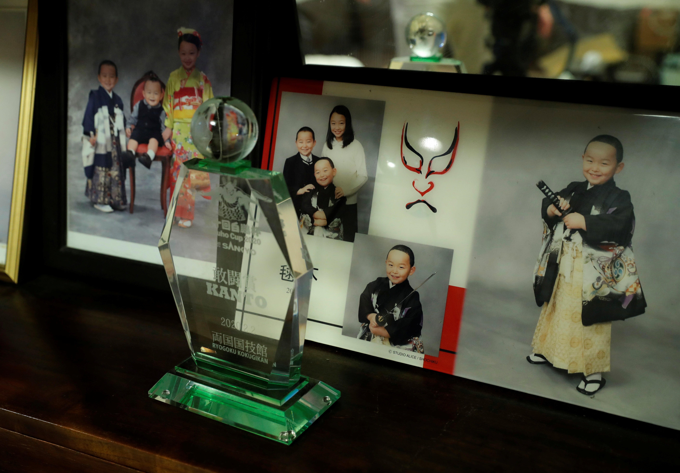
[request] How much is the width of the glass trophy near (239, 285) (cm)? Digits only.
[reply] 8.2
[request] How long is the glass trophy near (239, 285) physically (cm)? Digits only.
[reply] 20.3
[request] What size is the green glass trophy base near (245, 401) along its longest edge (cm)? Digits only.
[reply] 10.3
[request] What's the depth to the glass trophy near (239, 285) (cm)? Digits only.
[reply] 41.9
